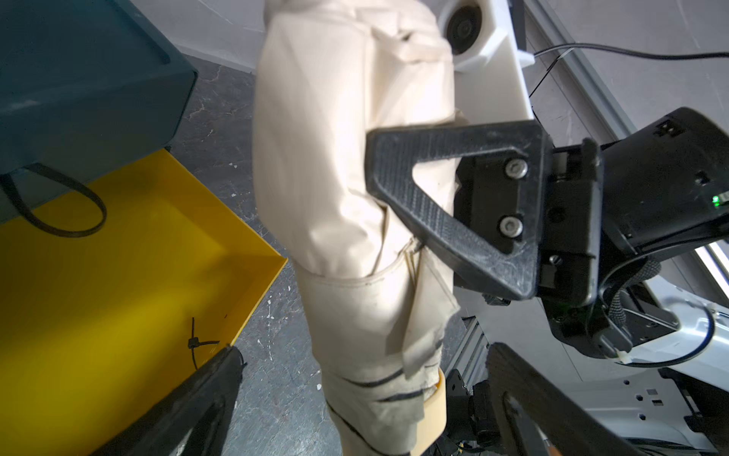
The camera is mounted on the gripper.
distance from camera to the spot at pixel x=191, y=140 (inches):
15.1
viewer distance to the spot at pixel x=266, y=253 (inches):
10.2
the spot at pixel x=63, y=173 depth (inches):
5.0
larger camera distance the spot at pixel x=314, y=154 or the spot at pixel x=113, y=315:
spot at pixel x=113, y=315
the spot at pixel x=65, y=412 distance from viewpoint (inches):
6.6
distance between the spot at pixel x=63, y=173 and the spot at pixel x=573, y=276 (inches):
9.1
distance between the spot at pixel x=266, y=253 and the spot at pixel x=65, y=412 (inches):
6.3
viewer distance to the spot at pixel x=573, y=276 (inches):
3.7
